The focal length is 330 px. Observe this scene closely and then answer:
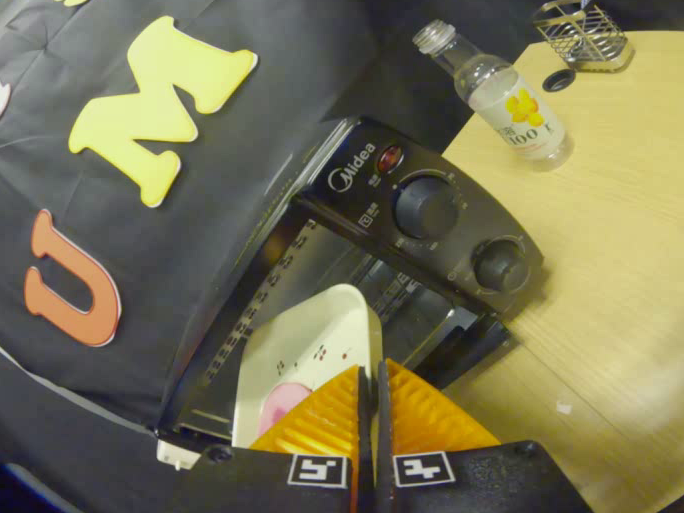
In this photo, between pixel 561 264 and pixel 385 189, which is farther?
pixel 561 264

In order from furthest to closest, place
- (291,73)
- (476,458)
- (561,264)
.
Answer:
(291,73)
(561,264)
(476,458)

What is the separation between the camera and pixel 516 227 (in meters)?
0.19

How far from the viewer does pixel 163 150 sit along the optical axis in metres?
0.51

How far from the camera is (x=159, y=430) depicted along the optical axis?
22.3 centimetres

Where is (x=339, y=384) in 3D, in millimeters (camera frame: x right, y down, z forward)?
(-2, 60, 124)

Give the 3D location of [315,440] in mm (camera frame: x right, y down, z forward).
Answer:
(-10, 66, 86)

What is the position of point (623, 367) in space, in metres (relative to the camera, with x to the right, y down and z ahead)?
(0.173, 0.084, 0.131)

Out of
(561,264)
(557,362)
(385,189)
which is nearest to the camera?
(385,189)

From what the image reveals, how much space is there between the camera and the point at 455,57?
0.702ft

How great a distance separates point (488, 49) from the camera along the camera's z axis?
484 mm

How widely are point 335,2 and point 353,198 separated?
56.0 cm

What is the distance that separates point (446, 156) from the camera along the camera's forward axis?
46.3cm

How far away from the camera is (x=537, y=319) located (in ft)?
0.70

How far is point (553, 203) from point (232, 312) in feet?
0.94

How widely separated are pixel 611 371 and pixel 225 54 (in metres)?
0.70

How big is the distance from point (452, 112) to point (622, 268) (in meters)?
0.50

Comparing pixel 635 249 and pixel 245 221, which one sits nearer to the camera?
pixel 635 249

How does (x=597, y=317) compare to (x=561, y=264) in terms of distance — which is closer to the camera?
(x=597, y=317)

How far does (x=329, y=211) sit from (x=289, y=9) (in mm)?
556

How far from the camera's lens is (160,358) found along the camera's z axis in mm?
655

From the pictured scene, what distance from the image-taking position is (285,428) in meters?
0.09

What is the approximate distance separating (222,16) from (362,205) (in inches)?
23.28
